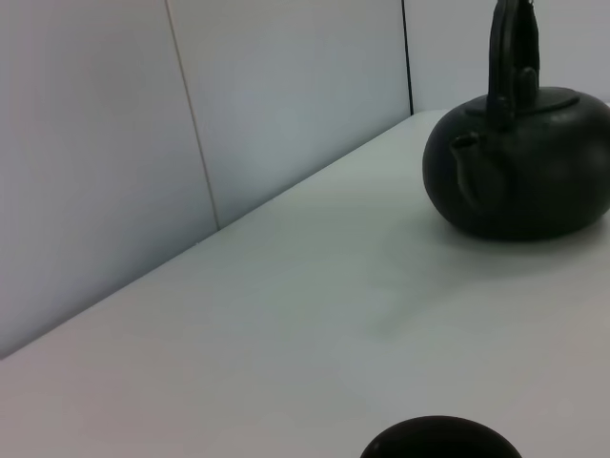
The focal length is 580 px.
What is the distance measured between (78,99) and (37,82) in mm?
31

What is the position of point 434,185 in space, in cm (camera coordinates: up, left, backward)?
(3.2, -9.5, -40.6)

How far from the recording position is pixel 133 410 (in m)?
0.302

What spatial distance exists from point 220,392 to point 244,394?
0.014 meters

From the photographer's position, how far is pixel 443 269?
0.381 meters

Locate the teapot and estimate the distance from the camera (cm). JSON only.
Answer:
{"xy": [519, 162], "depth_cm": 35.5}

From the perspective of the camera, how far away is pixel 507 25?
351 mm

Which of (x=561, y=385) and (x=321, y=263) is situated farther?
(x=321, y=263)

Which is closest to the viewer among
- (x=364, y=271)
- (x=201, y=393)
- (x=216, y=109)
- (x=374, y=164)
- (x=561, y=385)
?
(x=561, y=385)

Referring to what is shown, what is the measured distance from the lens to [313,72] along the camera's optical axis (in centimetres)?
63.3

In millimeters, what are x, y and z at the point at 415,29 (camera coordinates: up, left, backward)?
(275, -158, -794)

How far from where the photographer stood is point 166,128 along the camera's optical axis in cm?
47.6

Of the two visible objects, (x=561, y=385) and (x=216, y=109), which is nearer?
(x=561, y=385)

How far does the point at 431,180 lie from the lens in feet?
1.343

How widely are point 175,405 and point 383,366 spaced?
108mm

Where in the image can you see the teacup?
(440,438)

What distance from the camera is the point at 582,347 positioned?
0.283 metres

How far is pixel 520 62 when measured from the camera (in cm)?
39.1

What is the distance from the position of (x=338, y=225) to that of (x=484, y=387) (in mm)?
235
